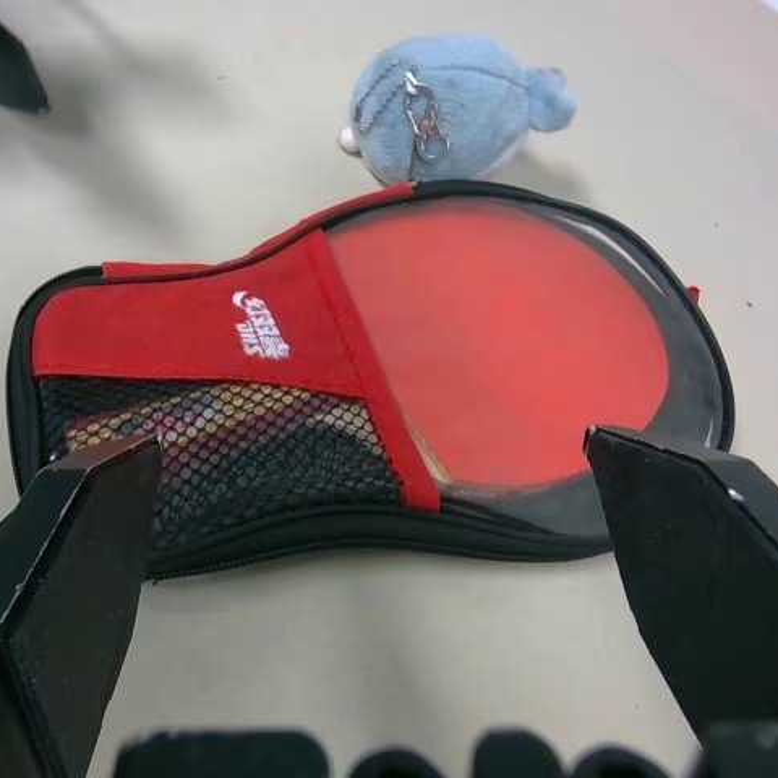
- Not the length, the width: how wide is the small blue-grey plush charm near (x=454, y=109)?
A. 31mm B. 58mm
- B.
